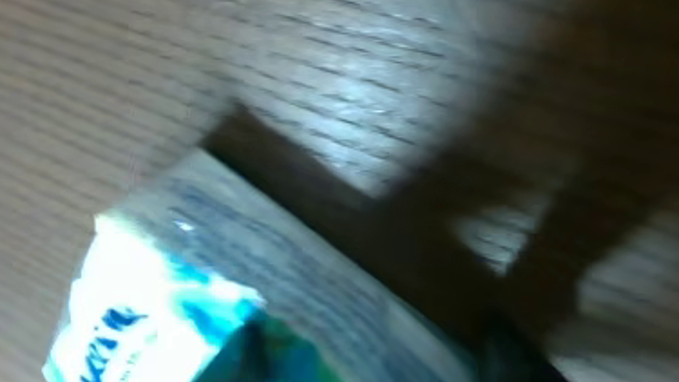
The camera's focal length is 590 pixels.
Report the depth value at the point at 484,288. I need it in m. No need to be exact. Maybe 0.09 m.
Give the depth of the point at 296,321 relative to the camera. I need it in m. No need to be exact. 0.09 m or so.
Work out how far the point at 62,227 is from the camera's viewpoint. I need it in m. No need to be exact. The camera is 0.13 m from the point at 62,227.
